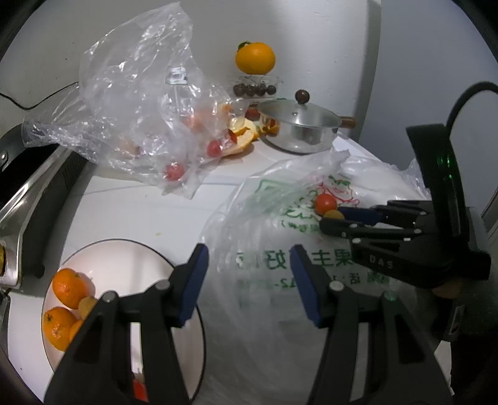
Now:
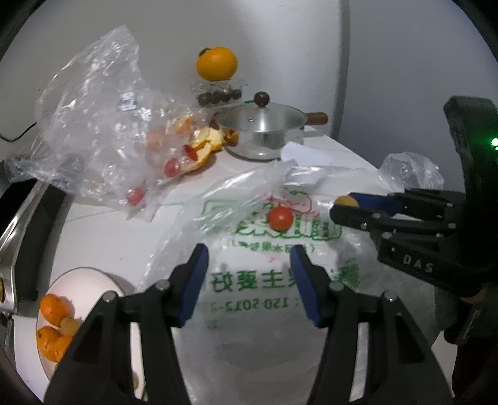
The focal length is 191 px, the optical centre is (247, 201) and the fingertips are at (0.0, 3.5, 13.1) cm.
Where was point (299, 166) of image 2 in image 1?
[352, 156]
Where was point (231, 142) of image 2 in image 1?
[270, 133]
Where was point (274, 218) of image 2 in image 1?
[320, 204]
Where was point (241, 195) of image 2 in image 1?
[294, 178]
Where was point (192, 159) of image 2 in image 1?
[234, 143]
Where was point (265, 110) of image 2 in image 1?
[303, 108]
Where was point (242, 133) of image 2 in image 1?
[283, 126]
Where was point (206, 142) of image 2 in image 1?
[246, 130]
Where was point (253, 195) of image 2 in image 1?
[306, 180]
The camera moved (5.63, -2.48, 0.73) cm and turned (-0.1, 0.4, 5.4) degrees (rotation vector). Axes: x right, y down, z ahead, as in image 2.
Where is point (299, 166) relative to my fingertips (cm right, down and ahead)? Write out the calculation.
Same point in image 1: (352, 156)
Lens distortion: too large to triangulate
Depth by eye ≈ 17.9 cm
Right of the camera ≈ 5.1 cm
Down from the camera ≈ -3.4 cm
Offset = (right, down, depth) - fingertips = (5.1, -3.4, 17.9) - (0.0, 3.5, 13.1) = (5.1, -6.9, 4.8) cm
Would closing now pinch that exact spot? no
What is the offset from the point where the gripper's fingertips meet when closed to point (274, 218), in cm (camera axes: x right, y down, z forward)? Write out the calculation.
Same point in image 1: (320, 204)
Lens distortion: too large to triangulate
Depth by eye ≈ 21.0 cm
Right of the camera = (x - centre x) × depth / focal length = (274 - 247) × 21.0 / 191 = 3.0 cm
Down from the camera = (y - centre y) × depth / focal length = (218 - 201) × 21.0 / 191 = 1.9 cm
Offset = (right, down, depth) - fingertips = (3.0, 1.9, 21.0) - (0.0, 3.5, 13.1) = (3.0, -1.6, 7.9) cm
Would closing now pinch that exact spot? no
